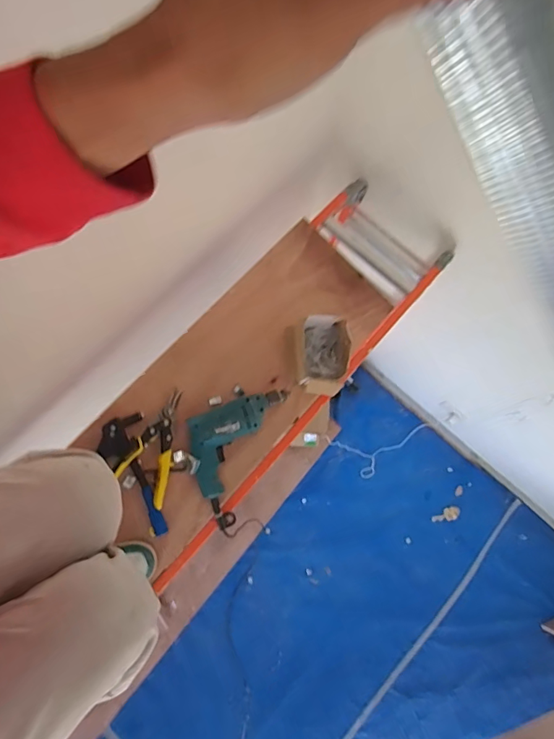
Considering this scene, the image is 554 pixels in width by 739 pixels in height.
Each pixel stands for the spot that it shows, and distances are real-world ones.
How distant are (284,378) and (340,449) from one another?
125.7cm

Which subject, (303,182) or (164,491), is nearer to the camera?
(164,491)

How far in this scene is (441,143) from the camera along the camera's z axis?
102.5 centimetres

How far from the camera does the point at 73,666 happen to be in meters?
0.386

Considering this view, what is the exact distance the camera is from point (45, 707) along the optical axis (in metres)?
0.369

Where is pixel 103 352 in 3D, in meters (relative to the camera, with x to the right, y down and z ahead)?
(-0.386, -0.038, 0.991)

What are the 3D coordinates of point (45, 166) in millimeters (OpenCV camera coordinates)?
(-106, -93, 203)

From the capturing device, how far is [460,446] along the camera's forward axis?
6.953ft

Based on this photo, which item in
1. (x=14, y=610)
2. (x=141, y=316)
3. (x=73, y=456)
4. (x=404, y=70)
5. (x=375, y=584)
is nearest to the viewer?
(x=14, y=610)

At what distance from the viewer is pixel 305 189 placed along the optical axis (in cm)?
115.0

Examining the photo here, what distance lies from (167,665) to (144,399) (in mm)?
1710

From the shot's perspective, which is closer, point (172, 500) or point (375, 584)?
point (172, 500)

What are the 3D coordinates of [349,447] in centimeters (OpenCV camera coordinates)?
(34.3, 37.3, 215.3)

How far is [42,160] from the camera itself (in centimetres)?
20.1

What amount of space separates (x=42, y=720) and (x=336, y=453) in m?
1.849

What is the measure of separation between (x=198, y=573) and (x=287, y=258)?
1405 mm

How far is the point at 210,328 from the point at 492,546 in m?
1.850

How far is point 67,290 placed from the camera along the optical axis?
2.903 feet

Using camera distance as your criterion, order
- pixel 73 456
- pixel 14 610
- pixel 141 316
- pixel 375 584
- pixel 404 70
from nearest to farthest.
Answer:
1. pixel 14 610
2. pixel 73 456
3. pixel 404 70
4. pixel 141 316
5. pixel 375 584

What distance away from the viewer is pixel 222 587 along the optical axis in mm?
2050

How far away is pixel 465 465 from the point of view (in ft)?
7.148

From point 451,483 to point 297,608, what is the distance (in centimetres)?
91.9

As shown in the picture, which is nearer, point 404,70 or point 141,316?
point 404,70
